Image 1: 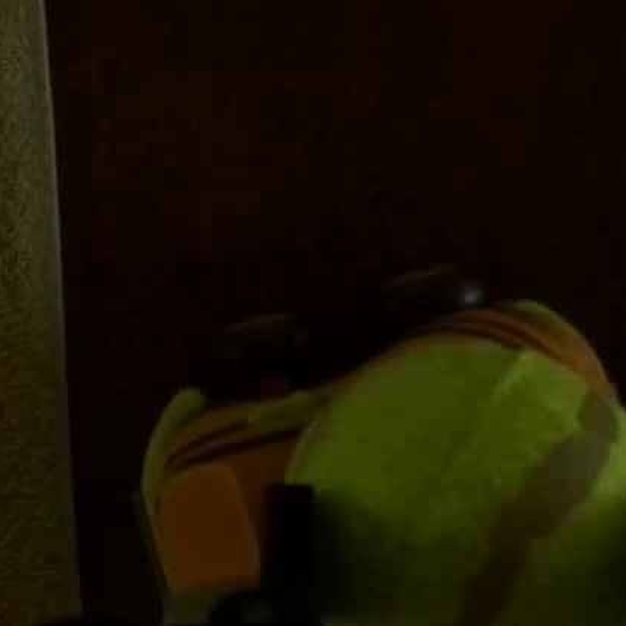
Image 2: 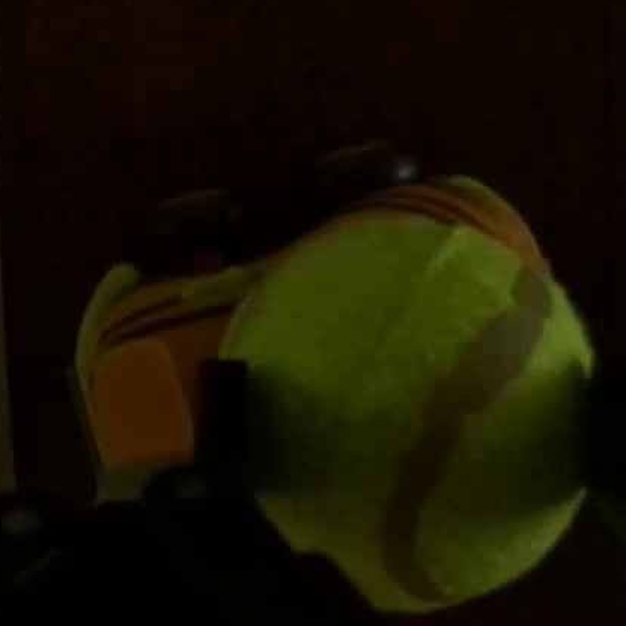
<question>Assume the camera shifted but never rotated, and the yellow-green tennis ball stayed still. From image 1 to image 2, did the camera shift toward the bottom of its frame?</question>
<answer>Yes.</answer>
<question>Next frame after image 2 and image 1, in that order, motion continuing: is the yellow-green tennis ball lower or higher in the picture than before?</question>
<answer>Lower.</answer>
